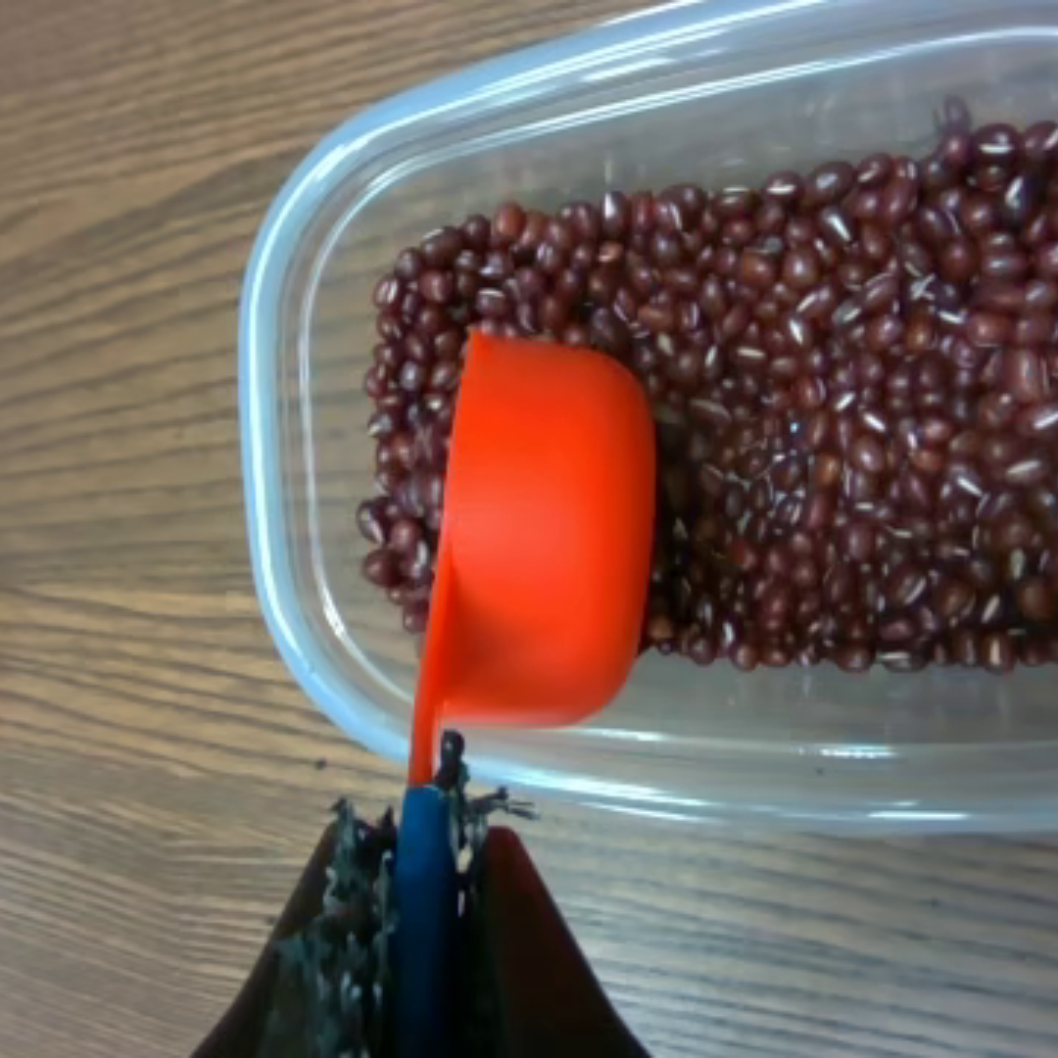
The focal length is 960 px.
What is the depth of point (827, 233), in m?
0.169
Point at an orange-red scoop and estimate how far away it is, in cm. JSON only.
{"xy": [542, 556], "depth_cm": 12.8}
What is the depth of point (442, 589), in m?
0.123
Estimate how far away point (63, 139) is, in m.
0.288
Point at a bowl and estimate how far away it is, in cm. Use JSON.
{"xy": [712, 92], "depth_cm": 14.3}
